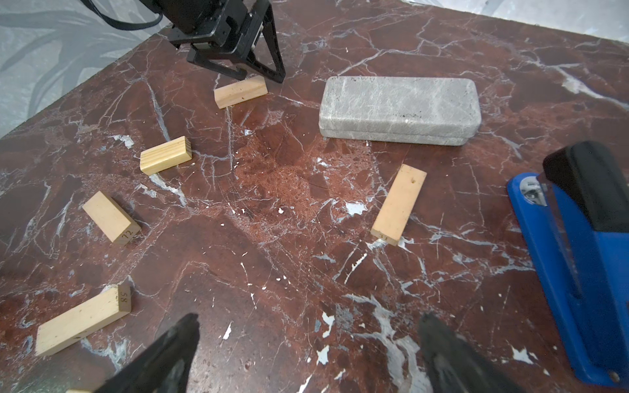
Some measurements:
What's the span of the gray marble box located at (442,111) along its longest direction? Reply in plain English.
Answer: My estimate is 15.9 cm.
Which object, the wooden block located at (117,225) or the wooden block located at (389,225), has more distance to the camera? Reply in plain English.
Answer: The wooden block located at (117,225) is further.
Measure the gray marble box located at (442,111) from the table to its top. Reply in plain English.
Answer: Its top is 3.5 cm up.
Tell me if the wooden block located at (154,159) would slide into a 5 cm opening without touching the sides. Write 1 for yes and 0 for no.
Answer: 1
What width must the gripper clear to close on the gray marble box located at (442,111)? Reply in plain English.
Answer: Maybe 7.0 cm.
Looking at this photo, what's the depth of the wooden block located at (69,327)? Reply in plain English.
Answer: Close to 19.9 cm.
